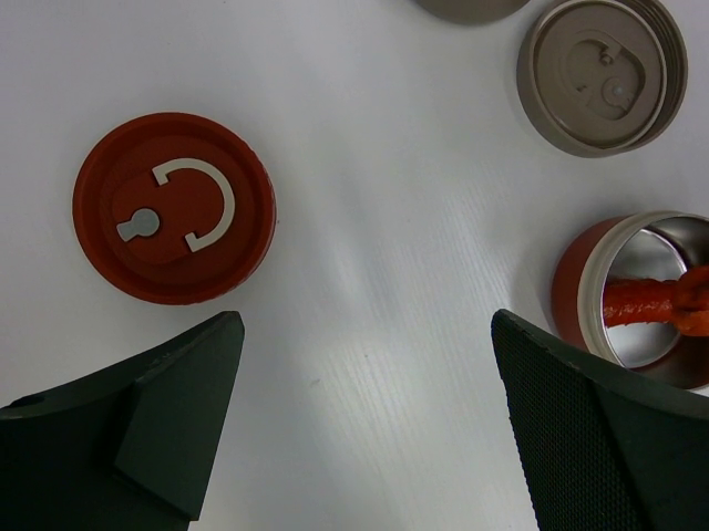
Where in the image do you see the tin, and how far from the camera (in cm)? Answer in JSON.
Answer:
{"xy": [576, 290], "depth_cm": 26.7}

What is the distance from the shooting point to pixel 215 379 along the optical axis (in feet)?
0.409

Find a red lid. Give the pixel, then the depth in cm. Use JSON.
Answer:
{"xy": [173, 221], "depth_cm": 25.4}

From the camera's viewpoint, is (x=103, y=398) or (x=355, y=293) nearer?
(x=103, y=398)

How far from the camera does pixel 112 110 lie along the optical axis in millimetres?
263

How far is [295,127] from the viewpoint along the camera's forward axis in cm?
27.8

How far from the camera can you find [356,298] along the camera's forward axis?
11.19 inches

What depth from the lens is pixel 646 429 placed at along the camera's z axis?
0.066 m

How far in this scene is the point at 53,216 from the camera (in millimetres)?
260

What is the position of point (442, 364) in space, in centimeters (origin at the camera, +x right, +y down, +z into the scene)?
(5.6, 6.7, 29.3)

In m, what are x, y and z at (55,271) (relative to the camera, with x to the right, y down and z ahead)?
(-0.185, 0.003, 0.260)

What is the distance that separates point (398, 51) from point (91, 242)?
22.5cm

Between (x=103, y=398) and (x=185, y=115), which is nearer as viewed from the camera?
(x=103, y=398)

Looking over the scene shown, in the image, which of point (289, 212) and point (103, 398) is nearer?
point (103, 398)

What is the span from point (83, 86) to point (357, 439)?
0.921ft

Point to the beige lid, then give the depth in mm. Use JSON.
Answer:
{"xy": [600, 75], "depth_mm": 302}

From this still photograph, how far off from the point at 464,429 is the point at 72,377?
254mm

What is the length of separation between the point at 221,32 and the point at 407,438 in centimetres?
29.0

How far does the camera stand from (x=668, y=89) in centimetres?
30.2

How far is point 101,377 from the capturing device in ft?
0.293

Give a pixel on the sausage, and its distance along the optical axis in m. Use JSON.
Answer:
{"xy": [643, 302], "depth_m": 0.274}
